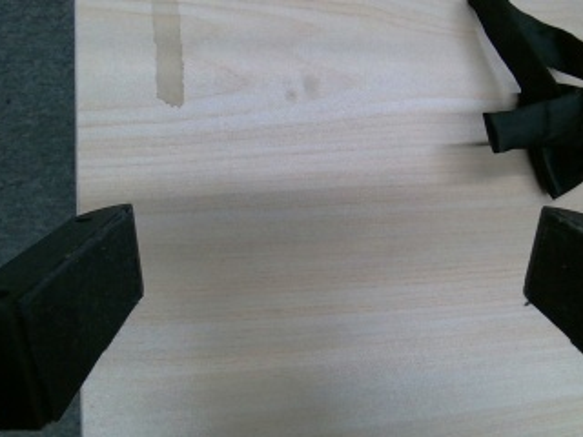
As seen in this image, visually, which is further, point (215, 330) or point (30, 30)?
point (30, 30)

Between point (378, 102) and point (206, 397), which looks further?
point (378, 102)

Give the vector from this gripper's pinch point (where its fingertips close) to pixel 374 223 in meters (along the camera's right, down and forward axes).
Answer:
(0.018, 0.000, 0.040)

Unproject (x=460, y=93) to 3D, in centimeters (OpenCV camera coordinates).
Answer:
(7.1, -5.2, 16.2)

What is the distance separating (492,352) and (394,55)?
12.6 cm

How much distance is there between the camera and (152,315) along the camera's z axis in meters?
0.137

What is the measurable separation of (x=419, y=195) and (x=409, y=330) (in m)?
0.052

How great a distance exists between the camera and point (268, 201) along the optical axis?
14.7cm

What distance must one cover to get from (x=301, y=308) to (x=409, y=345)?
44 mm

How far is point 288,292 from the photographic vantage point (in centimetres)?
14.4

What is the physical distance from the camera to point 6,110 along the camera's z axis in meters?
0.748

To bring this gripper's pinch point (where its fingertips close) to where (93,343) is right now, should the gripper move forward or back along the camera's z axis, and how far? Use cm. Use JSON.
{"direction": "back", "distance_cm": 3.5}

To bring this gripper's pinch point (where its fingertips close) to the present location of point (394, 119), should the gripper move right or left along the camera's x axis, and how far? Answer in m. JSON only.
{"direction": "right", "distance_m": 0.027}

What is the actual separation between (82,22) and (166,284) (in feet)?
0.327

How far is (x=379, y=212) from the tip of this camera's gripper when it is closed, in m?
0.046

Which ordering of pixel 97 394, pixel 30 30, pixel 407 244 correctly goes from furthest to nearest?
pixel 30 30
pixel 407 244
pixel 97 394

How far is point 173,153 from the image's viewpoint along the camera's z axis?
0.145 meters

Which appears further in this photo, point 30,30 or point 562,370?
point 30,30

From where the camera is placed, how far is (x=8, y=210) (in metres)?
0.729

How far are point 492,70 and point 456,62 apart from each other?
0.017 m

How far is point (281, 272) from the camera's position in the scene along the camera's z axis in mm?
145

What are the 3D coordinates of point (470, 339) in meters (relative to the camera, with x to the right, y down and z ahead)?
(0.070, 0.047, 0.151)

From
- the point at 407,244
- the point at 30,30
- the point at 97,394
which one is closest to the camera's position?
the point at 97,394

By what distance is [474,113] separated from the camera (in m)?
0.162

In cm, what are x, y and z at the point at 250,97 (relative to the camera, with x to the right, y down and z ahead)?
(-1.5, -4.6, 15.1)

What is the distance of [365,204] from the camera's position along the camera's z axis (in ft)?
0.498

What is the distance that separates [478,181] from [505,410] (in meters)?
0.091
